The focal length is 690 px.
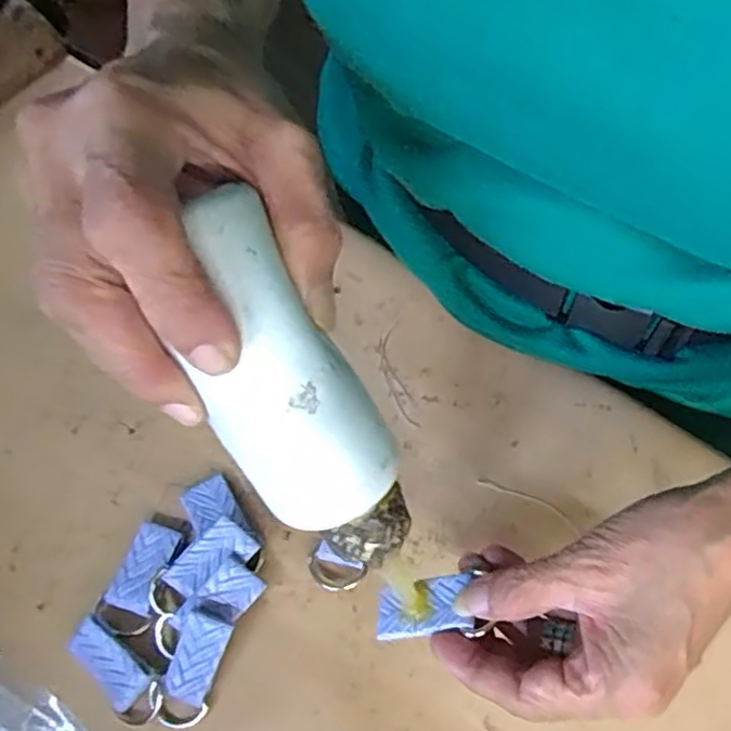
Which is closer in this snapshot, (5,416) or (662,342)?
(662,342)

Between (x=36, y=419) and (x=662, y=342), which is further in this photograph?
(x=36, y=419)

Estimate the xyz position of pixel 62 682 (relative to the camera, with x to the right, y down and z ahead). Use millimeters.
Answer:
(-123, 132, 296)

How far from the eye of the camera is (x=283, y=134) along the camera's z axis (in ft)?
0.674

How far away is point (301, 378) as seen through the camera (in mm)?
197

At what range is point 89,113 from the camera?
18.6cm

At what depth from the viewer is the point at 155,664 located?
0.957ft

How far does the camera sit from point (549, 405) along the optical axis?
30.9 cm

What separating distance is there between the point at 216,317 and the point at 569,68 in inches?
4.48

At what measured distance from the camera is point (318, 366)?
0.656 feet

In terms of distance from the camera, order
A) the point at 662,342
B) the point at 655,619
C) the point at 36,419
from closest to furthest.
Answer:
the point at 655,619, the point at 662,342, the point at 36,419

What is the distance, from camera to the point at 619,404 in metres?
0.302

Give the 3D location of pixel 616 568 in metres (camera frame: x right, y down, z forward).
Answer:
(0.076, 0.061, 0.194)

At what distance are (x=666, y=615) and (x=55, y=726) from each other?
18.1 centimetres

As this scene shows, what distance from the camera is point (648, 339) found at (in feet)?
0.899

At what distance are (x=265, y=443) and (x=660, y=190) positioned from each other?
0.450 feet

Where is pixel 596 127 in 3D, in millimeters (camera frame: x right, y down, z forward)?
(66, -66, 199)

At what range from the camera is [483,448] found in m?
0.308

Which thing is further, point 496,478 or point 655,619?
point 496,478

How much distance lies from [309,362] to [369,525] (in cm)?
5.7

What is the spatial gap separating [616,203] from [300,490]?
13.2cm

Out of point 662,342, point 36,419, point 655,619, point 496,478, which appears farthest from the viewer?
point 36,419

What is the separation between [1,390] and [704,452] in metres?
0.327
